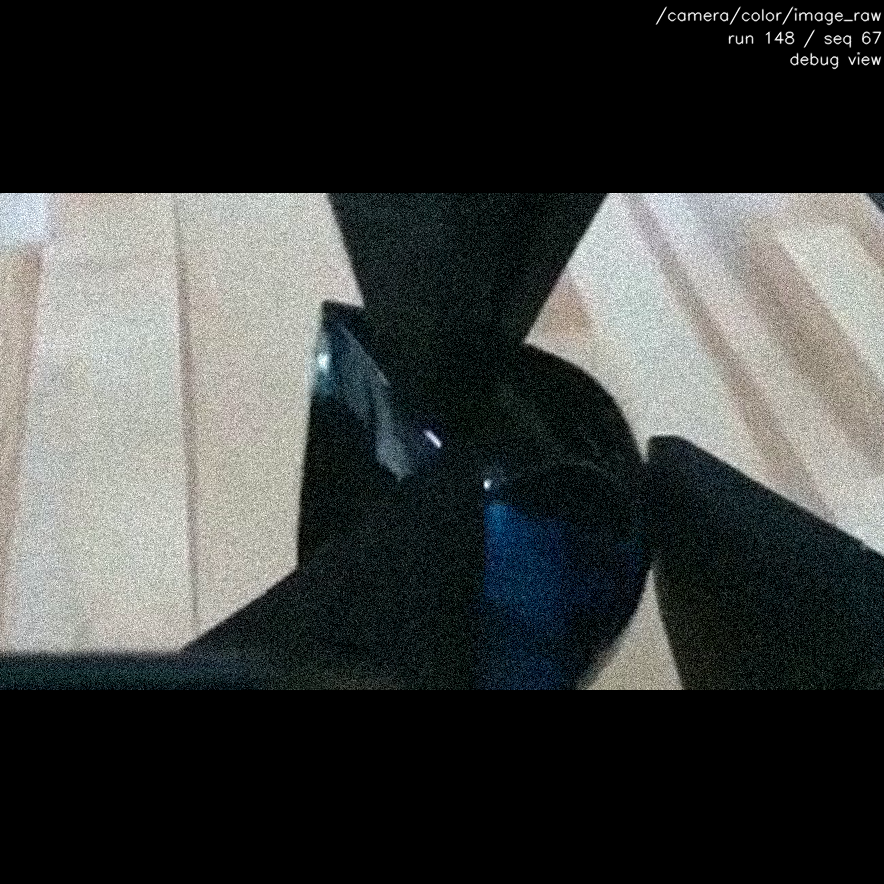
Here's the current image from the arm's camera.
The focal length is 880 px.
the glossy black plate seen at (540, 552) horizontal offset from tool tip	left by 0.4 cm
